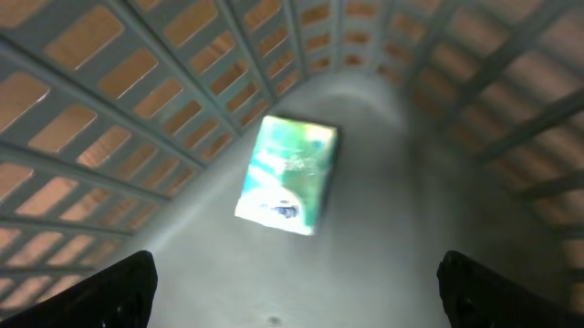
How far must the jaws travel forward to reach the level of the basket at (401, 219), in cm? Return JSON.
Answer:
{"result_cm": 9.7}
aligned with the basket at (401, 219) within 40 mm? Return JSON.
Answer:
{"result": false}
